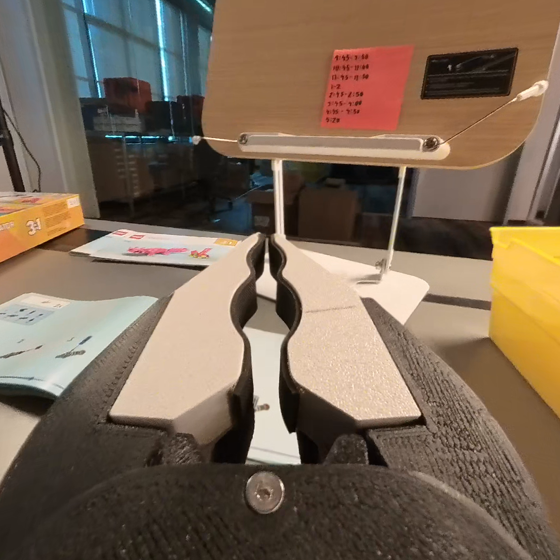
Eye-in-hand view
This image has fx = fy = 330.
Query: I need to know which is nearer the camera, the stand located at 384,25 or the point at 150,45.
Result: stand located at 384,25
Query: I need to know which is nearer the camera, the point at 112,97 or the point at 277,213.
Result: point at 277,213
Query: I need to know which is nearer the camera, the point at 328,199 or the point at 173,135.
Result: point at 328,199
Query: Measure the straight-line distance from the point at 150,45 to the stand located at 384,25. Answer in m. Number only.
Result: 5.73
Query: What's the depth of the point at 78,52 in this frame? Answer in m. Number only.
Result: 3.45
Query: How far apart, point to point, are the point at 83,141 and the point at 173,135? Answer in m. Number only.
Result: 1.28
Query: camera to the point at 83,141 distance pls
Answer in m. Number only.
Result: 3.19
